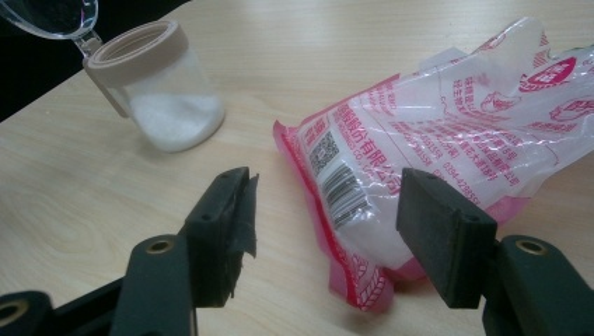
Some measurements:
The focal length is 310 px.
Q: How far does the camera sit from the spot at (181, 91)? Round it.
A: 25 cm
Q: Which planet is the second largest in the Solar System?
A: Saturn
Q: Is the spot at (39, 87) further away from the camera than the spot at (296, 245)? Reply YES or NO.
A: YES
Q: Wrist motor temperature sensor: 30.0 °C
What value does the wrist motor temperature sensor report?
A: The wrist motor temperature sensor reports 30.0 °C.
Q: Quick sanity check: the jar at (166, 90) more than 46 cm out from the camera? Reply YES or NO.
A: NO
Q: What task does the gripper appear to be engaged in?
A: The gripper appears to be approaching the printed plastic bag, possibly in order to grasp it.
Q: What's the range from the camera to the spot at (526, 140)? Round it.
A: 12 cm
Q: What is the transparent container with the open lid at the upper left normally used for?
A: It is normally used for storing and dispensing a dry ingredient or seasoning.
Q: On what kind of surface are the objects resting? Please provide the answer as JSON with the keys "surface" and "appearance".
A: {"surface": "table", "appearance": "light wood grain"}
